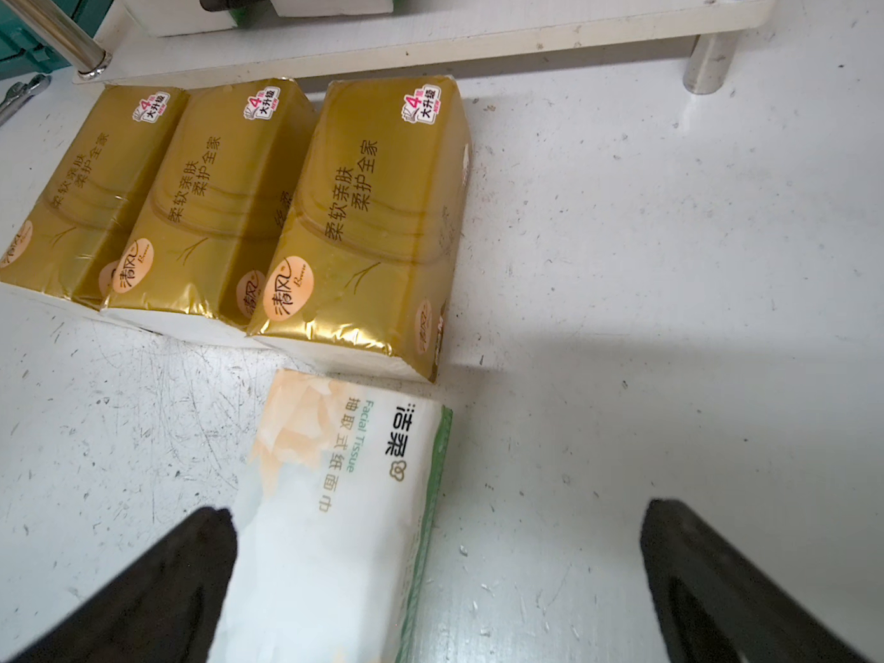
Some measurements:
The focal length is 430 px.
Q: How far does the hand have to reach forward to get level with the end gold box seen at column 353, row 306? Give it in cm.
A: 11.7cm
Q: The end gold box seen at column 353, row 306 sideways from the fingers: how far? Give it in cm.
A: left: 3.7cm
